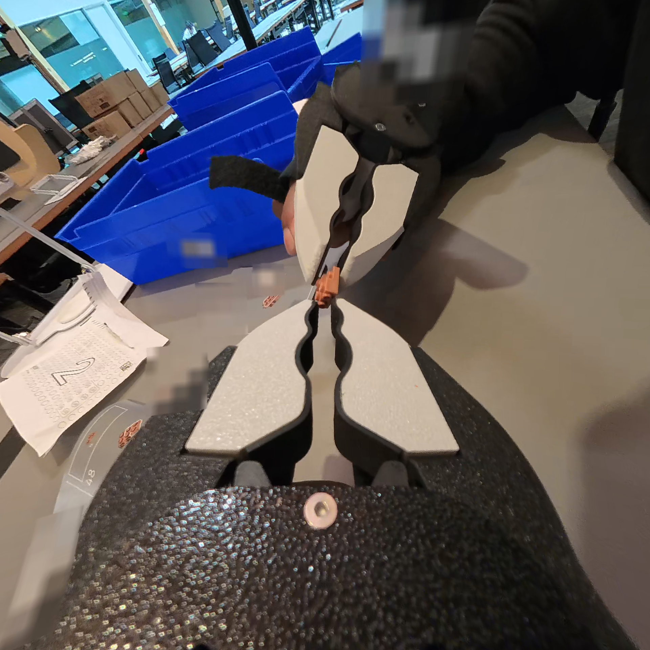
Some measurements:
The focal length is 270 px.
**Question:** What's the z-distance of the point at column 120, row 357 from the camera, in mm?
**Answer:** 304 mm.

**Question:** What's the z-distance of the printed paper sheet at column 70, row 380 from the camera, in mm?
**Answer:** 299 mm.

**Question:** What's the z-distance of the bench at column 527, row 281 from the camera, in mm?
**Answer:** 205 mm.

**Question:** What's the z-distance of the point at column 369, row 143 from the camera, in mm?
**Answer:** 170 mm.

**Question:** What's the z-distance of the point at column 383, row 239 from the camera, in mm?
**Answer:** 149 mm.

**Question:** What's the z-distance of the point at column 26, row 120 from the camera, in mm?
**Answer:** 1975 mm.

